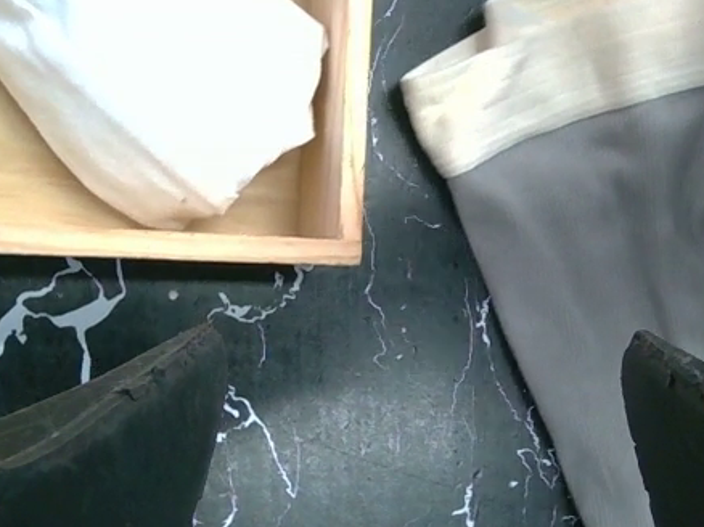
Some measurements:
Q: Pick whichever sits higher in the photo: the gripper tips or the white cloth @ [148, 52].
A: the white cloth @ [148, 52]
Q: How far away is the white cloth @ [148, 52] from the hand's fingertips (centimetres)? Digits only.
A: 9.5
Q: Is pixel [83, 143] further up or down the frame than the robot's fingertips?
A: up
